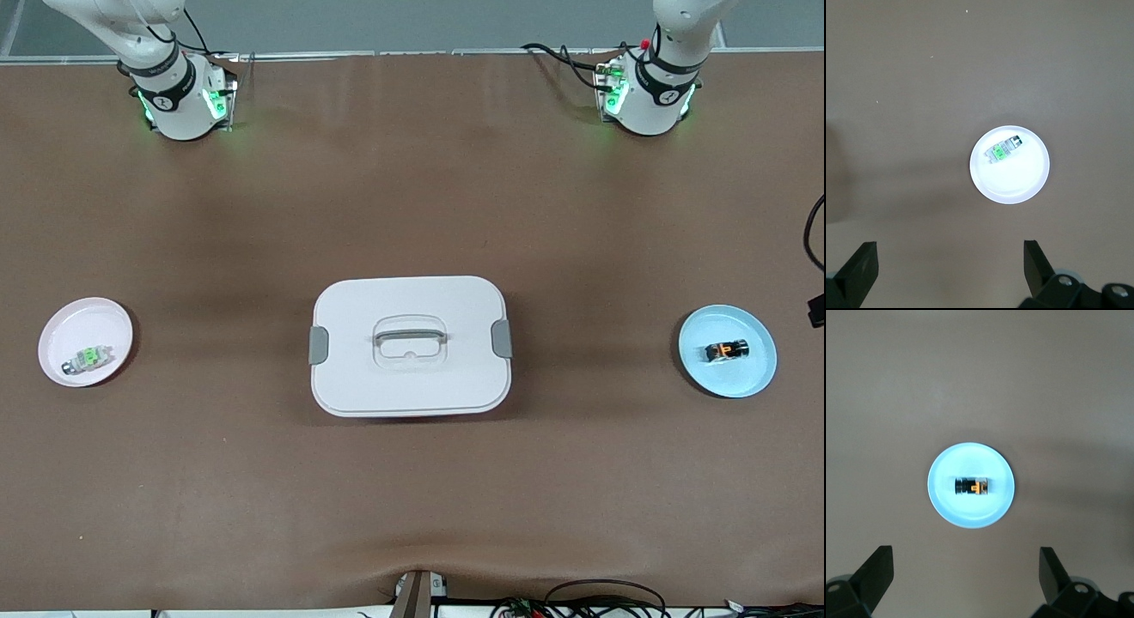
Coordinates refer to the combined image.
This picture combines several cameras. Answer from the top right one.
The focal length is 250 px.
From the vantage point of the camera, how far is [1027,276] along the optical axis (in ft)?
0.468

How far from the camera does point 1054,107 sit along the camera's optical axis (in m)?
0.584

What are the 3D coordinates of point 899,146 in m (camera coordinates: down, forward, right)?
(-0.018, 0.590, -0.195)

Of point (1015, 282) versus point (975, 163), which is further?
point (1015, 282)

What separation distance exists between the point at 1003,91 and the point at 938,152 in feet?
0.692

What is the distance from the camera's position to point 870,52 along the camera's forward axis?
565 mm

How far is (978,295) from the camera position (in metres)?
0.633

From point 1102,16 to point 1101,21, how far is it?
0.036ft

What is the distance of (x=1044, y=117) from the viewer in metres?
0.586

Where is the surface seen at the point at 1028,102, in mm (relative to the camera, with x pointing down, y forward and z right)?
(-120, 582, 111)

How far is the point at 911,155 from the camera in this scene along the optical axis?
1.944 ft

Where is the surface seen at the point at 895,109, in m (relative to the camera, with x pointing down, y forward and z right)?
(-0.108, 0.580, -0.201)

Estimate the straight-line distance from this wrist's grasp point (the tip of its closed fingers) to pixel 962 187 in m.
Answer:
0.441

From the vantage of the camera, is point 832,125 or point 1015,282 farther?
point 1015,282

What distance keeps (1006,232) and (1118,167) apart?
0.311m

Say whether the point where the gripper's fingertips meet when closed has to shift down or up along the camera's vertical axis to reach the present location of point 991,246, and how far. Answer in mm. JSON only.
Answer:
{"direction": "down", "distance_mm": 169}

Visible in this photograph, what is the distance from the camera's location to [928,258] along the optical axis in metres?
0.621

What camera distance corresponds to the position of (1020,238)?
2.025ft

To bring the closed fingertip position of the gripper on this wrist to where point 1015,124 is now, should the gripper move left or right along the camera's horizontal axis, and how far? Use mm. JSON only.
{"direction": "right", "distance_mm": 102}

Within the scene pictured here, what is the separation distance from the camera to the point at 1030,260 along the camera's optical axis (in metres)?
0.134

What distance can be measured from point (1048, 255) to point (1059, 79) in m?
0.427

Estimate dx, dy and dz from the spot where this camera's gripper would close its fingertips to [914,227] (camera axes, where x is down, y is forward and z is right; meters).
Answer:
(0.125, 0.449, -0.146)

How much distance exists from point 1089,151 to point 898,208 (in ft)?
1.580

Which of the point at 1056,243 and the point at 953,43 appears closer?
the point at 953,43

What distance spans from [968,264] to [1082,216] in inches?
12.08
